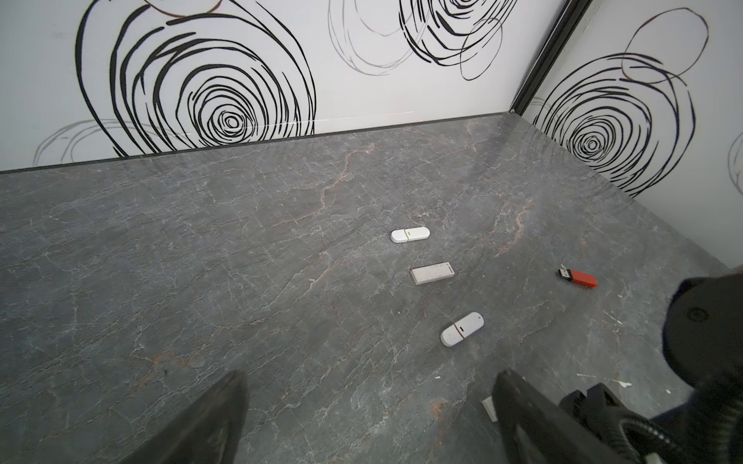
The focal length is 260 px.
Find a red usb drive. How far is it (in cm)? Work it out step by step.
Position in the image: (577, 277)
Edges: (557, 271), (597, 283)
Size in pixels = √((597 − 557)² + (283 − 271)²) = 42 px
Real size ≈ 5.8 cm
Distance = focal length × real size ÷ size in pixels = 260 × 5.8 ÷ 42 = 35.9 cm
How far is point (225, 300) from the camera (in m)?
0.273
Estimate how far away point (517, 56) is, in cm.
66.2
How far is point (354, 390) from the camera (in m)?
0.245
